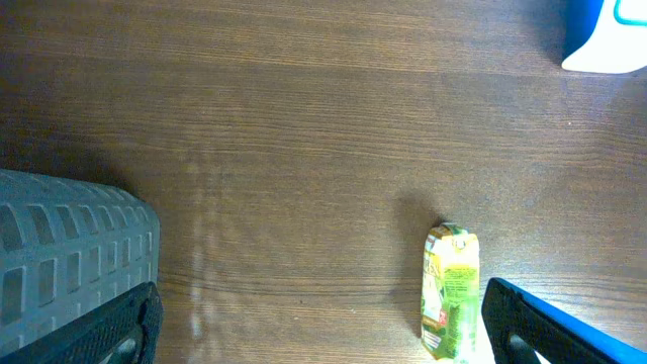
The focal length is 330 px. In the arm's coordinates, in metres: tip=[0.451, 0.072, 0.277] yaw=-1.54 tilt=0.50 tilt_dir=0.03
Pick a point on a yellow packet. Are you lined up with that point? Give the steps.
Yellow packet: pixel (450, 274)
Spot straight below the gripper: (323, 222)
Error right in the picture ≈ 0.127 m
Error up in the picture ≈ -0.045 m
Picture right, in the arm's axes = (cos(yaw), sin(yaw)) = (cos(-1.54), sin(-1.54)) = (0.031, -1.000)
Picture up, in the arm's axes = (-sin(yaw), cos(yaw)) = (1.000, 0.031)
Move = error right × picture right + error up × picture up = 0.127 × (0.031, -1.000) + (-0.045) × (1.000, 0.031) = (-0.041, -0.128) m
New position = tip + move = (0.451, 0.072) + (-0.041, -0.128) = (0.410, -0.056) m
Distance to move = √((-0.041)² + (-0.128)²) = 0.134 m
Lined up (within 0.02 m)? 0.134 ≥ 0.02, so no
